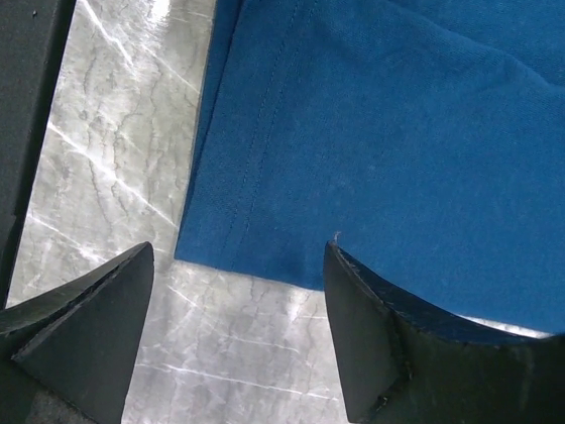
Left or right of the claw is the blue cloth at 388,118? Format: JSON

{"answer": "right"}

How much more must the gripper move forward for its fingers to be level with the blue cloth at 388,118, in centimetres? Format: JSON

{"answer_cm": 5.6}

